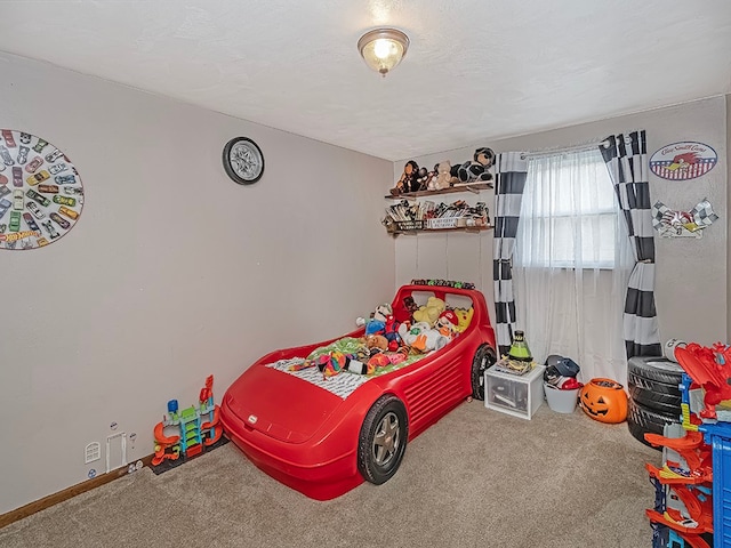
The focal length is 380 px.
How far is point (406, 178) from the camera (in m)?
3.93
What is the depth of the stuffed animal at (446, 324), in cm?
335.2
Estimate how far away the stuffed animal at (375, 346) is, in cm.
312.9
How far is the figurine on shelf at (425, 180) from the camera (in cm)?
386.1
